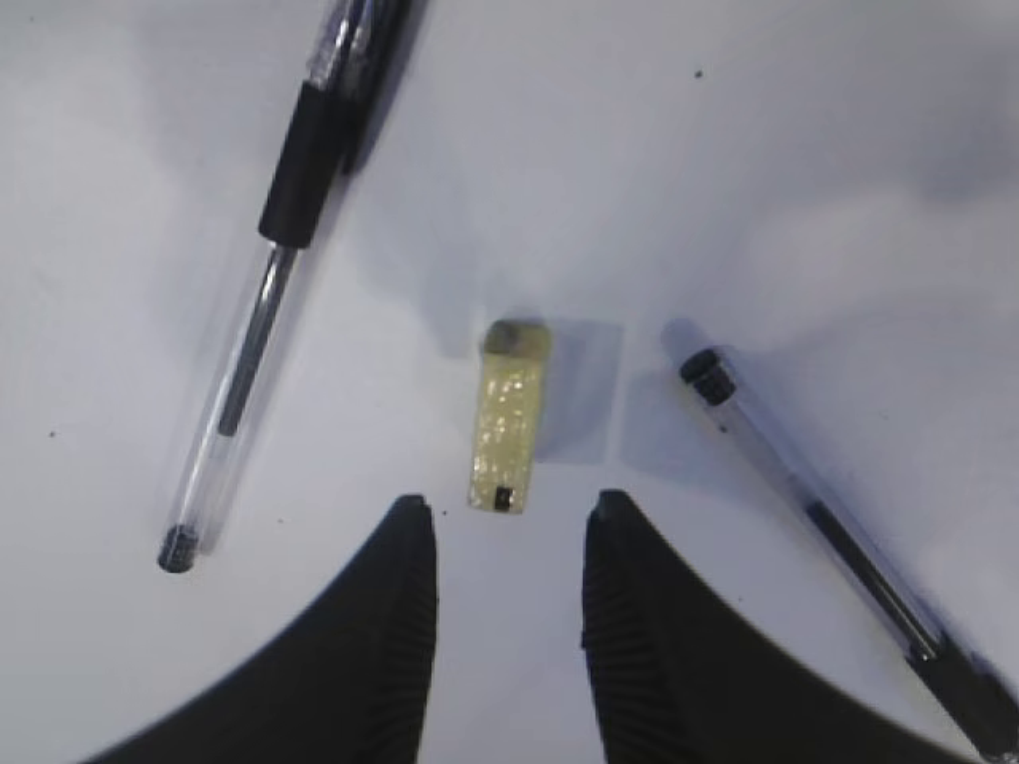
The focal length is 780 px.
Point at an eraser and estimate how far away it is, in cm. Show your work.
Location: (510, 414)
Opposite edges: (495, 511), (520, 322)
Apparent size = √((520 - 495)² + (511 - 322)²) = 191 px
Actual size ≈ 3.7 cm
Depth = focal length × actual size / apparent size = 780 × 3.7 / 191 = 15.1 cm
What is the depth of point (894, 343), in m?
0.153
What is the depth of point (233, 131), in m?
0.152
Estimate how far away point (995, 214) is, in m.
0.143
